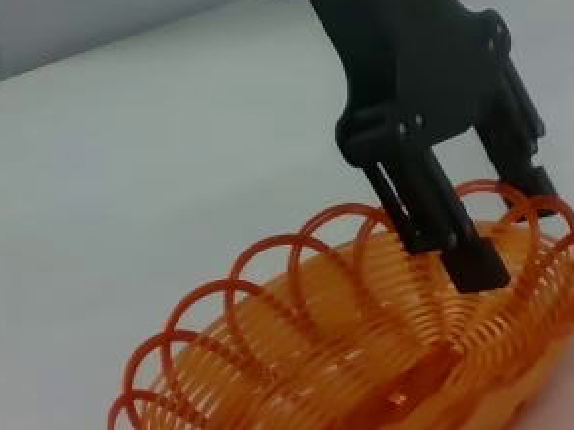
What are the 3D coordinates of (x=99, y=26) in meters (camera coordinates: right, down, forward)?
(-0.138, -0.138, 0.865)

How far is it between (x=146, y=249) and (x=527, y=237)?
0.197 meters

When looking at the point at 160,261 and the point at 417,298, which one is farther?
the point at 160,261

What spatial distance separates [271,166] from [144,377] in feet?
0.581

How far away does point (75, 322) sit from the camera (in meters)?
0.513

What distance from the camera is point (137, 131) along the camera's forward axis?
0.692 metres

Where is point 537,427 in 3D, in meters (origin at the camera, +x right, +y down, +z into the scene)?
(0.079, 0.066, 0.390)

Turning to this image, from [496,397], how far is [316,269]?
0.098 m

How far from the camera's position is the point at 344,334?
0.440 meters

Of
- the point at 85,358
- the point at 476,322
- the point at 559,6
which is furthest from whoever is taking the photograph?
the point at 559,6

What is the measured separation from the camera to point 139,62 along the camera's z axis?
0.809 meters

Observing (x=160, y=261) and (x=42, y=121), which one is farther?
(x=42, y=121)

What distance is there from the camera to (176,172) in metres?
0.628

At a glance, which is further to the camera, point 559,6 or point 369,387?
point 559,6

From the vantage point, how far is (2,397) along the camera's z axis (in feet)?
1.559

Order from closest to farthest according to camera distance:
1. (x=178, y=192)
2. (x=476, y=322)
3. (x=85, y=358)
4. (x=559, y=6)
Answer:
(x=476, y=322), (x=85, y=358), (x=178, y=192), (x=559, y=6)

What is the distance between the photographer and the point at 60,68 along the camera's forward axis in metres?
0.838

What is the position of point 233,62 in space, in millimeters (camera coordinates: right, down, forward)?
(-34, -98, 762)

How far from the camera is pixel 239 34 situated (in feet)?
2.656

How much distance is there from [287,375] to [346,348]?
0.024 metres

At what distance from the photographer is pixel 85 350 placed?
0.491 meters

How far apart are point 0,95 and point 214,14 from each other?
6.57 inches
